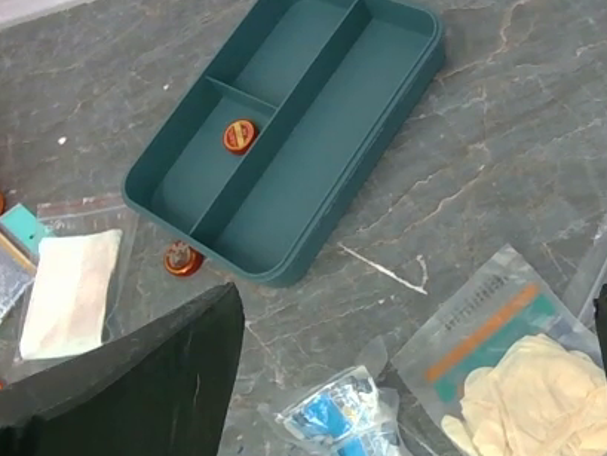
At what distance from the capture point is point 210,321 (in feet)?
0.433

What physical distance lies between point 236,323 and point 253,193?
0.307 meters

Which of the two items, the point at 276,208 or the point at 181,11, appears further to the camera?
the point at 181,11

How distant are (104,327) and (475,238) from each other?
25.6 centimetres

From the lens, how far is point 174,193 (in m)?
0.484

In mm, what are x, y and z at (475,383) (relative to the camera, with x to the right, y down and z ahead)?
(93, 84, 336)

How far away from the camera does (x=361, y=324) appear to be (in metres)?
0.384

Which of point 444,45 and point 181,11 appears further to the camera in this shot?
point 181,11

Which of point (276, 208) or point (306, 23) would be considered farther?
point (306, 23)

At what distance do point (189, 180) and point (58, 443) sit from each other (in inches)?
16.12

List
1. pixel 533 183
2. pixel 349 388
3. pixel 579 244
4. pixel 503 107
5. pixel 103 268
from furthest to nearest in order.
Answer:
pixel 103 268 → pixel 503 107 → pixel 533 183 → pixel 579 244 → pixel 349 388

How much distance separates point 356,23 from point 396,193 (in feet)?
0.456

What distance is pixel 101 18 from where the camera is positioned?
60.9cm

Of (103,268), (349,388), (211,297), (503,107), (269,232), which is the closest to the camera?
(211,297)

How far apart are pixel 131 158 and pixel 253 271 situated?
6.22 inches

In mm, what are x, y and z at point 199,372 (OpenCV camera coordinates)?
(-19, 27, 126)

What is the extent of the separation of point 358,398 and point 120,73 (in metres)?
0.368

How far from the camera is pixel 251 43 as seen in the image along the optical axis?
50.1cm

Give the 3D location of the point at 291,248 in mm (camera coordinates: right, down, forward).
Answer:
(-5, 12, 390)

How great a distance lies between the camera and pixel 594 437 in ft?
0.962

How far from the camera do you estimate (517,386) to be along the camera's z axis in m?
0.324

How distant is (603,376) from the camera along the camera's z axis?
30.6 cm

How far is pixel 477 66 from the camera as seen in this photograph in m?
0.420
